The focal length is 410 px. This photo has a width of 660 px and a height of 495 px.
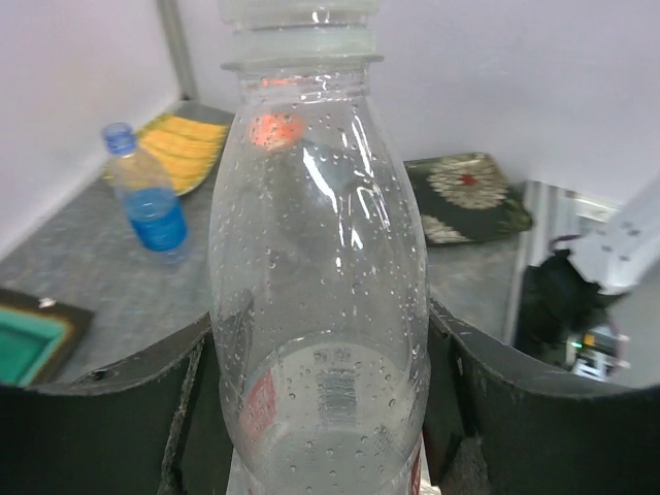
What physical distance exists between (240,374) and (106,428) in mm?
34

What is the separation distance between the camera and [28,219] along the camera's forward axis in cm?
62.7

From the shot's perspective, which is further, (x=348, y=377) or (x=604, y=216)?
(x=604, y=216)

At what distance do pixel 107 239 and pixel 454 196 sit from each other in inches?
22.23

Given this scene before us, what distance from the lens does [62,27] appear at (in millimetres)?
593

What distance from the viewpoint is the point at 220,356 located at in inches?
3.63

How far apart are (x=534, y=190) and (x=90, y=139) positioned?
79.7 cm

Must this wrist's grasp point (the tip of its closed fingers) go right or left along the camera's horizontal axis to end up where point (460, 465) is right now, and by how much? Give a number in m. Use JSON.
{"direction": "right", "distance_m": 0.031}

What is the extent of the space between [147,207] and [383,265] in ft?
1.563

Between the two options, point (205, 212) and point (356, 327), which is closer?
point (356, 327)

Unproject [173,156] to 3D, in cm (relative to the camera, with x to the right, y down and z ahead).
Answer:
(-29.2, -16.6, 72.1)

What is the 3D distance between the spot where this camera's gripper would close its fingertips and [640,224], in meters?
0.375

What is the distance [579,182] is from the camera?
71.8cm

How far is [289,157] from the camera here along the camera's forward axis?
0.080 metres

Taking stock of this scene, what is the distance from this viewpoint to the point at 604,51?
55.9 cm

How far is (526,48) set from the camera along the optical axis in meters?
0.591

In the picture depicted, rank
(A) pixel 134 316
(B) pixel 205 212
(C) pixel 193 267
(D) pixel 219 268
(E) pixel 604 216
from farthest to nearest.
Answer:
(E) pixel 604 216, (B) pixel 205 212, (C) pixel 193 267, (A) pixel 134 316, (D) pixel 219 268

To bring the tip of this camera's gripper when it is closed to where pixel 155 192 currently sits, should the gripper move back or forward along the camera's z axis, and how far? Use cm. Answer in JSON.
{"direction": "forward", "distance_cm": 33.9}

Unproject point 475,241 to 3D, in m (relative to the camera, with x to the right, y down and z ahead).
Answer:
(0.224, -0.011, 0.646)

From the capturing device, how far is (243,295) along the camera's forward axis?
8.4 cm

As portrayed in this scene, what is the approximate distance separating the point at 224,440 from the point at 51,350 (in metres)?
0.497

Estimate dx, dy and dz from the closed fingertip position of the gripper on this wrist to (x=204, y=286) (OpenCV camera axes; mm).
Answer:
(-185, 34, 424)

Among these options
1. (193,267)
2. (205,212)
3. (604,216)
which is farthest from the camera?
(604,216)

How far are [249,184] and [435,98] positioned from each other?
0.691 meters

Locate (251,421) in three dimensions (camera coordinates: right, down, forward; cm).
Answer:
(-1.9, 3.8, 8.8)

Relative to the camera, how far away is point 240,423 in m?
0.091

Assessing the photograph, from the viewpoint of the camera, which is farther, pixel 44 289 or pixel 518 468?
pixel 44 289
